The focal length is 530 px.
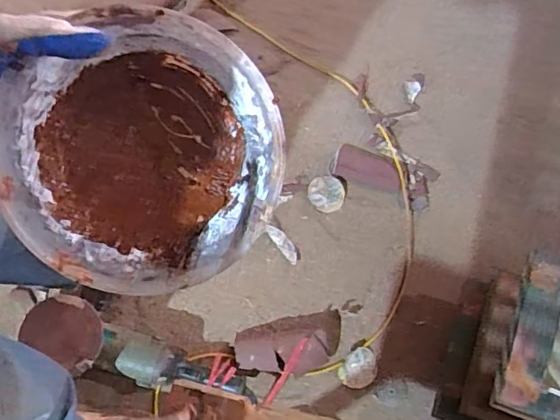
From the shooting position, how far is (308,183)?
1.23 metres

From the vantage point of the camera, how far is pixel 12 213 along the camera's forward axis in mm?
393

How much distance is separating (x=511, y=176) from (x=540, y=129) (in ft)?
0.45

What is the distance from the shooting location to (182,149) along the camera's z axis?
0.47 metres

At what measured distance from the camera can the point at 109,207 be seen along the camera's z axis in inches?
18.09

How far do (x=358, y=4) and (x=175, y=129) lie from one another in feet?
3.49

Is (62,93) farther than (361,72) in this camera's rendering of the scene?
No

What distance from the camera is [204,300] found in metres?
1.15

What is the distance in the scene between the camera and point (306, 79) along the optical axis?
1.29m

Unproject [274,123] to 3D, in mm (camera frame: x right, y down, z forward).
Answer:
(-4, -66, 405)

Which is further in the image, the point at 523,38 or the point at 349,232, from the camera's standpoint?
the point at 523,38

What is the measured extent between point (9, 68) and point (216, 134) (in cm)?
16.9

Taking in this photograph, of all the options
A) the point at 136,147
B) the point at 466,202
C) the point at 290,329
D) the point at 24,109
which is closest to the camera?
the point at 24,109

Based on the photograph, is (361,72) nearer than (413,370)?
No

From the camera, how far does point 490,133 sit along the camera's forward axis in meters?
1.30

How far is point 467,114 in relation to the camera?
1310 millimetres

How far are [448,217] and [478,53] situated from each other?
441 millimetres

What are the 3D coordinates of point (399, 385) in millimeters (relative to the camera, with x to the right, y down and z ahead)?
(251, 368, 1116)

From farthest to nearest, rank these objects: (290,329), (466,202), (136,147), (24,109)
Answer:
(466,202) > (290,329) > (136,147) > (24,109)

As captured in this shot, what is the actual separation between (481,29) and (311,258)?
2.439ft

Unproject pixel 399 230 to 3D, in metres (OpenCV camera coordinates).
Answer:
(0.272, 0.047, 1.220)

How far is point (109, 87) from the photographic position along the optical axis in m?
0.44

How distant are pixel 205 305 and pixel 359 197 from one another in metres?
0.42
